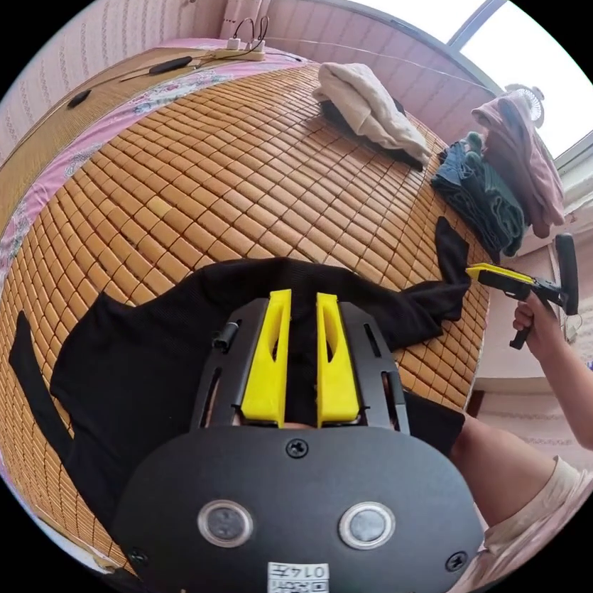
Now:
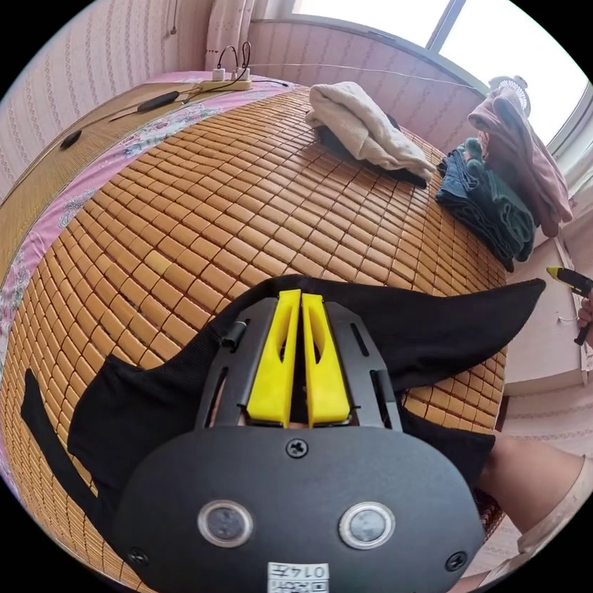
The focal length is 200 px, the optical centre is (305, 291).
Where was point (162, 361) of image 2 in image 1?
[153, 295]
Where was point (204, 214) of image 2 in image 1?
[206, 168]
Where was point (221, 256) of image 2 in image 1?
[219, 204]
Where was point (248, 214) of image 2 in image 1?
[247, 171]
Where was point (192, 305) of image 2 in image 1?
[187, 244]
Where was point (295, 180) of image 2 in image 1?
[295, 147]
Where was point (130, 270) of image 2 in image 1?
[132, 212]
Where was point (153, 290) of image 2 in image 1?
[152, 230]
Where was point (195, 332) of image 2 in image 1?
[187, 269]
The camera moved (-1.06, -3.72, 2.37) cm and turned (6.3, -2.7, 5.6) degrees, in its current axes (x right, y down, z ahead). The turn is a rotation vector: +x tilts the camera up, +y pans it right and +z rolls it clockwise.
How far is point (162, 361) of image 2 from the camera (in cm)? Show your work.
Same point in image 1: (153, 295)
Lens distortion: too large to triangulate
Estimated depth ≈ 19.1 cm
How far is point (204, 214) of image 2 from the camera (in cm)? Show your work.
Same point in image 1: (206, 168)
Lens distortion: too large to triangulate
Estimated depth ≈ 27.5 cm
